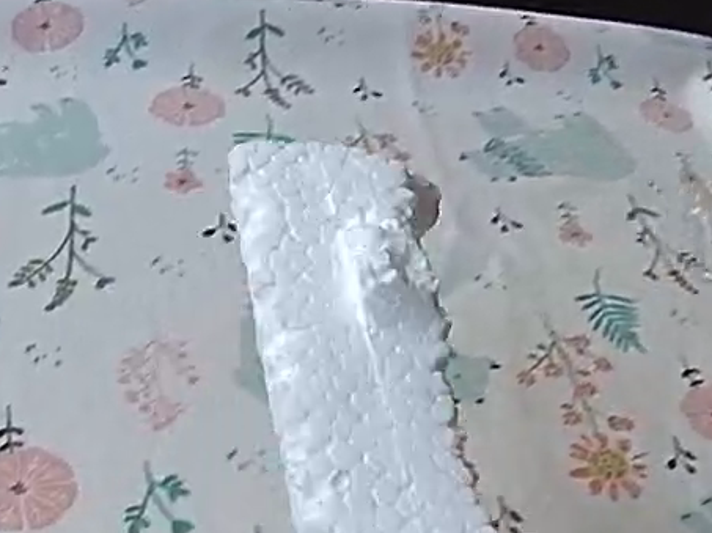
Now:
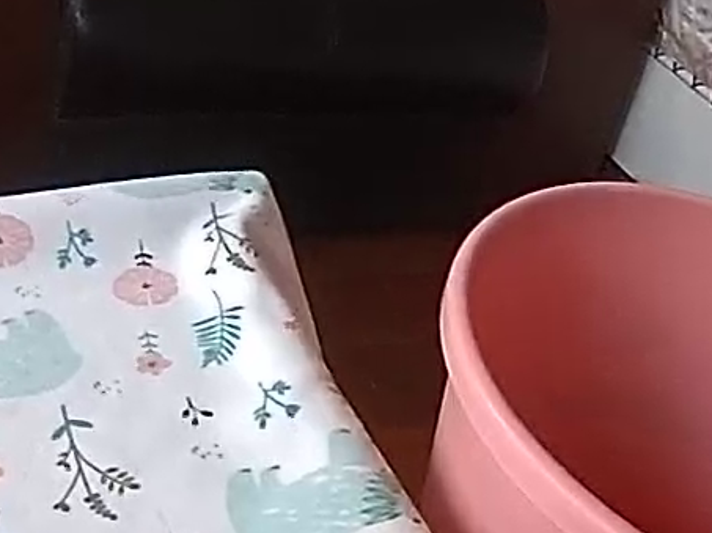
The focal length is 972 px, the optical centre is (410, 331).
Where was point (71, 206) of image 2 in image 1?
[598, 33]
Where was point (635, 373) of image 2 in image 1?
out of view
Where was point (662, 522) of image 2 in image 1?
out of view
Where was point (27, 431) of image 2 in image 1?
[604, 208]
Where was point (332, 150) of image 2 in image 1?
hidden
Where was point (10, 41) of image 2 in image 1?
out of view
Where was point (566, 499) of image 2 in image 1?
out of view
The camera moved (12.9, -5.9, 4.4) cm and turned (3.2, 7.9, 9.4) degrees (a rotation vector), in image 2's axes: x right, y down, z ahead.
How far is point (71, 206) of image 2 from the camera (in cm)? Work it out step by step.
Same point in image 1: (598, 33)
Lens distortion: too large to triangulate
Depth by eye ~ 33.9 cm
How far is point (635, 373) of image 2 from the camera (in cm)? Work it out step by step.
Same point in image 1: out of view, so can't triangulate
Depth by eye ~ 43.8 cm
